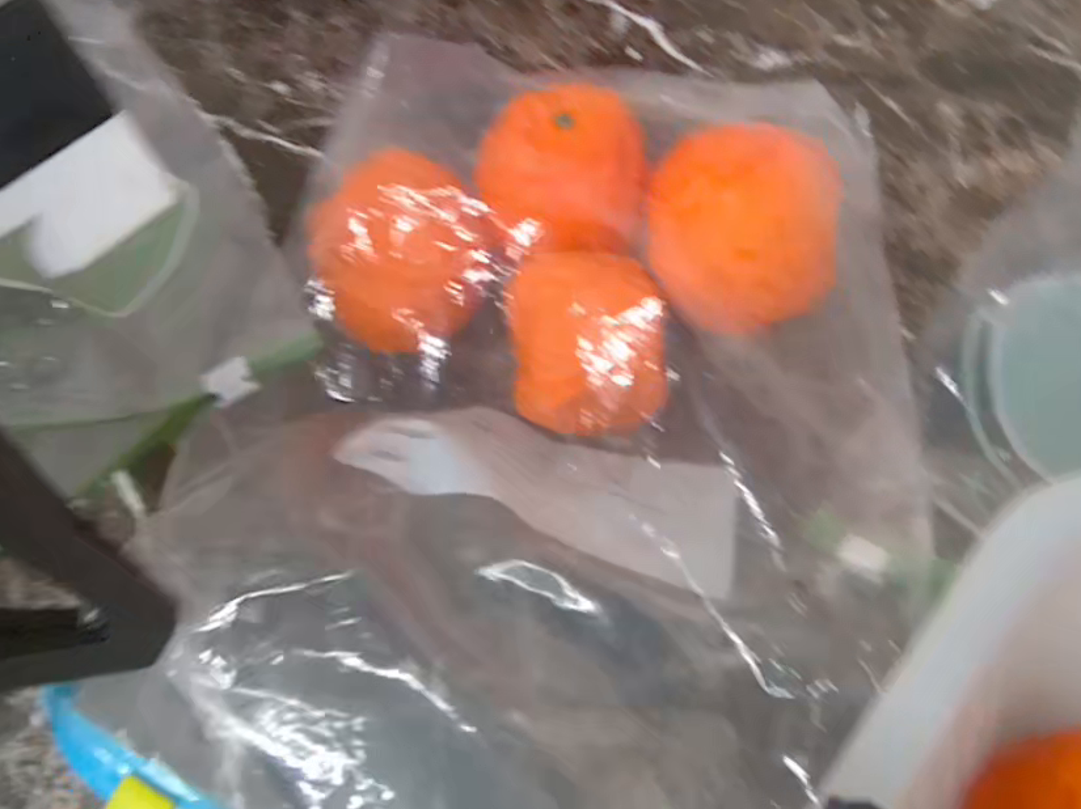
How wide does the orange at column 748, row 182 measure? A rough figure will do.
7 centimeters
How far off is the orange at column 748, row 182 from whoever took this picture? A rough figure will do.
31 centimeters
